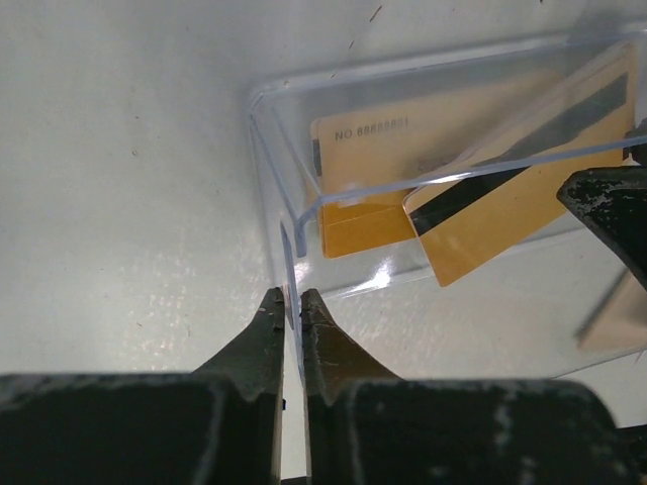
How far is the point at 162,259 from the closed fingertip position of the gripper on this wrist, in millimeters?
49

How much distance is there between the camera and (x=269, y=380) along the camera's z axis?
7.4 centimetres

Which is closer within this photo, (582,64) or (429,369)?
(582,64)

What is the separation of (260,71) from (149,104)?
0.107 ft

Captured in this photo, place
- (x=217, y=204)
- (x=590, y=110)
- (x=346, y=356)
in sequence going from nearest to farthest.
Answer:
(x=346, y=356)
(x=217, y=204)
(x=590, y=110)

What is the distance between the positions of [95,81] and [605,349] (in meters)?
0.33

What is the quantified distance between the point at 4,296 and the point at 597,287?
28.3cm

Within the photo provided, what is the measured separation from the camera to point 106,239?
14.0 centimetres

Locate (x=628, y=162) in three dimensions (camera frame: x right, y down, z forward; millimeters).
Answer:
(122, -32, 180)

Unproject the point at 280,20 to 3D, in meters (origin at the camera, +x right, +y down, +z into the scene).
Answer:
(-0.012, -0.060, 0.117)

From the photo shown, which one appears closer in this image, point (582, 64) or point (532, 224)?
point (582, 64)

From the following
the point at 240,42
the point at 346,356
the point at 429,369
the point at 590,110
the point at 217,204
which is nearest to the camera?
the point at 346,356

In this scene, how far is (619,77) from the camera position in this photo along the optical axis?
16.3cm

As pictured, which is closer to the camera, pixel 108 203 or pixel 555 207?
pixel 108 203

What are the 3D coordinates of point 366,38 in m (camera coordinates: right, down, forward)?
(0.012, -0.059, 0.127)

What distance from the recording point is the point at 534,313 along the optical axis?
9.71 inches

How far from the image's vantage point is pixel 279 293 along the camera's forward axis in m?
0.14

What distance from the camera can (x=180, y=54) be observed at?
0.373 feet

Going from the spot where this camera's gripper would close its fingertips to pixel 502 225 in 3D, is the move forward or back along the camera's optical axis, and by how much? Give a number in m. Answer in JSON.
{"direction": "forward", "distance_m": 0.024}

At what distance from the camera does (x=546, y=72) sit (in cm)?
15.2

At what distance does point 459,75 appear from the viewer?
143 millimetres

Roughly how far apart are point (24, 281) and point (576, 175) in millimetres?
185

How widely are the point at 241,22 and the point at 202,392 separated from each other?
0.353 ft

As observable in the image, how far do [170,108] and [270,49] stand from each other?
33 millimetres

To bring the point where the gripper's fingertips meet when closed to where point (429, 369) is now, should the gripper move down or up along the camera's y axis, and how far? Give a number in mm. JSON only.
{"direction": "down", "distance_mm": 53}

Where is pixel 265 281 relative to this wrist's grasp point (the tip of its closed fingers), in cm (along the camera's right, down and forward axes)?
(-1.4, -0.4, 2.3)

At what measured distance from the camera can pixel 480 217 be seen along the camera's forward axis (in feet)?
0.55
